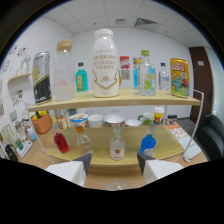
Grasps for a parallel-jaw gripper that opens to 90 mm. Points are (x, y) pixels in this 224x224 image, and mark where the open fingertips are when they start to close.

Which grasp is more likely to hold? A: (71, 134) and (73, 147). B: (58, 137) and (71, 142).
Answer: B

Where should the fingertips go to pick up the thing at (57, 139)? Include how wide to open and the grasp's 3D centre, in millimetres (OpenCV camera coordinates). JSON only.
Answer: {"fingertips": [[53, 144], [69, 140]], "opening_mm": 59, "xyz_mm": [-160, 94, 228]}

